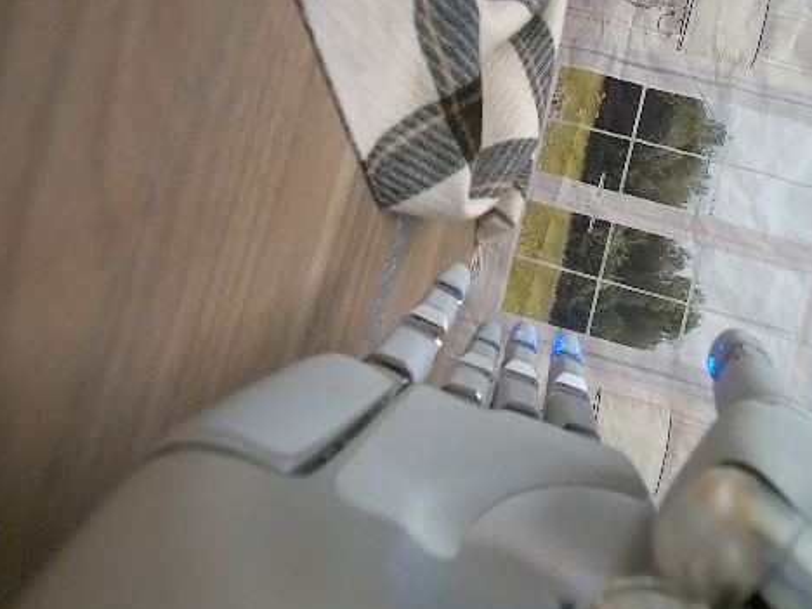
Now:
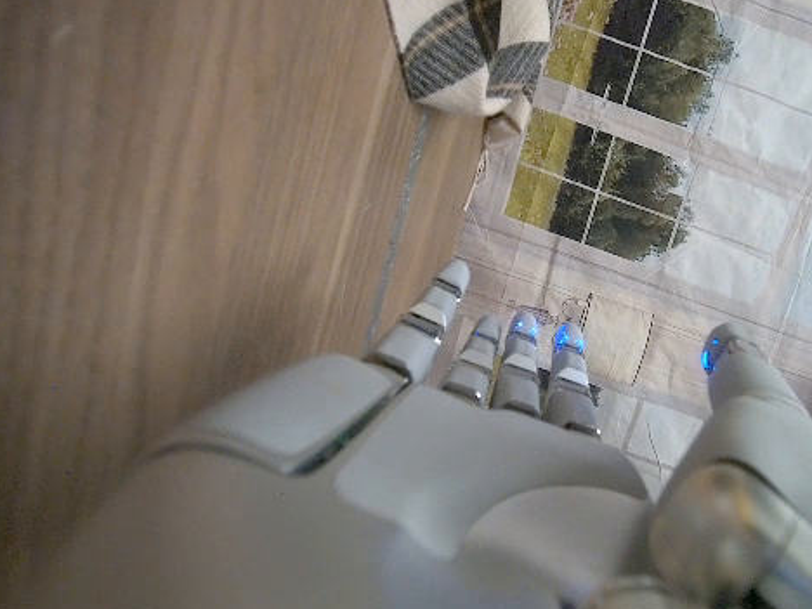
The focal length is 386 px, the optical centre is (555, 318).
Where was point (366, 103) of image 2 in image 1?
[314, 220]
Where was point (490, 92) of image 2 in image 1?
[474, 193]
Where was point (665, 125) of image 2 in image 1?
[664, 209]
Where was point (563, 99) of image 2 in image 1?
[557, 191]
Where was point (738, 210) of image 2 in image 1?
[752, 289]
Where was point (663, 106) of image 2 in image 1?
[661, 190]
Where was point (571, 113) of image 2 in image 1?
[567, 203]
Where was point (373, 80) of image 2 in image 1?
[324, 194]
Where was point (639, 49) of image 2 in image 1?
[631, 139]
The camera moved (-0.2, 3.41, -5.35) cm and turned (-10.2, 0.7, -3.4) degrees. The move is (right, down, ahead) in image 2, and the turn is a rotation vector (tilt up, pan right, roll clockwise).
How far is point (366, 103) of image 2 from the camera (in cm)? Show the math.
Match in image 1: (314, 220)
Lens distortion: small, but non-square pixels can throw off triangulation
Depth ≈ 21.7 cm
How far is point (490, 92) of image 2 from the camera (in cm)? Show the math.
Match in image 1: (474, 193)
Lens distortion: small, but non-square pixels can throw off triangulation
Depth ≈ 30.1 cm
